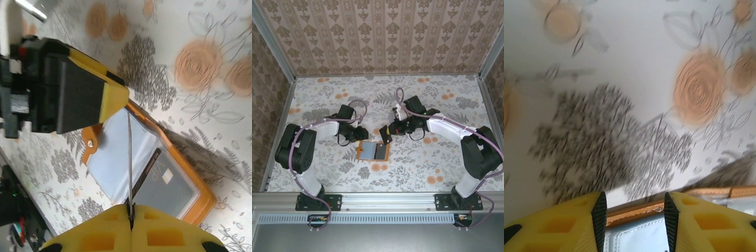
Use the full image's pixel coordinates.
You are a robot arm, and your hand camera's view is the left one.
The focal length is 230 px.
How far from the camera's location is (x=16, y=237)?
462 millimetres

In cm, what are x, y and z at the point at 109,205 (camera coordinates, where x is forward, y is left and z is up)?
(26.5, 1.9, -9.4)

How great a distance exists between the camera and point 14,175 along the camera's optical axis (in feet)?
1.552

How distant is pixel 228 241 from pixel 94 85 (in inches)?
6.27

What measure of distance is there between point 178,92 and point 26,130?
0.328 metres

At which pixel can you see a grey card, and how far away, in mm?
(164, 185), 194 mm

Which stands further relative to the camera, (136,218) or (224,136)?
(224,136)

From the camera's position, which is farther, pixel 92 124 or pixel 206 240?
pixel 92 124

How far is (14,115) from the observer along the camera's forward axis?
163 millimetres

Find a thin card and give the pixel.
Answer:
(128,160)

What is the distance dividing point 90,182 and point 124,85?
0.445 ft

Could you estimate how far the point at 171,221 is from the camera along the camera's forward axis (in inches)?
2.93

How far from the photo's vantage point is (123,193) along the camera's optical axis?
0.232 m

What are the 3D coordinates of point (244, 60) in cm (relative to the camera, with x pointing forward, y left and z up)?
(15.8, -8.3, 4.6)

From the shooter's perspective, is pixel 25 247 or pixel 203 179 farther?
pixel 25 247

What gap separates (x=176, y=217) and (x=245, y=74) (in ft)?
0.403

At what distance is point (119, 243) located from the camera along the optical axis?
0.062 metres

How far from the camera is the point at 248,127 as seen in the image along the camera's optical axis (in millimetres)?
157

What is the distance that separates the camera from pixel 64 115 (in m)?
0.177
